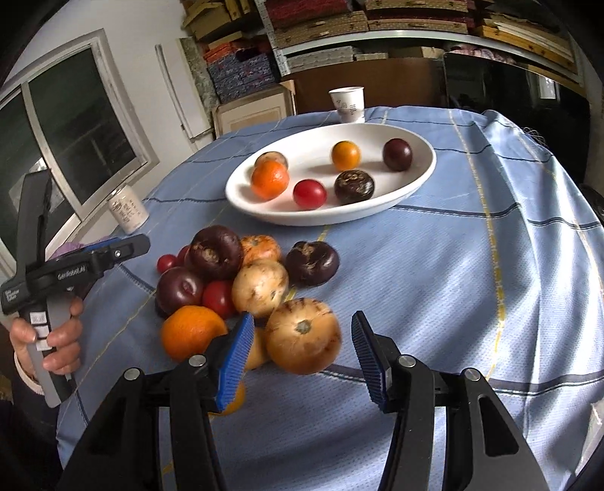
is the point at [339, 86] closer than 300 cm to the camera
yes
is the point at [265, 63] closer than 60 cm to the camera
no
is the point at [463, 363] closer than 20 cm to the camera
yes
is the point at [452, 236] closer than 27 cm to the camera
yes
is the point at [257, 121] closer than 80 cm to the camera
no
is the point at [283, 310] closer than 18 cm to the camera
yes
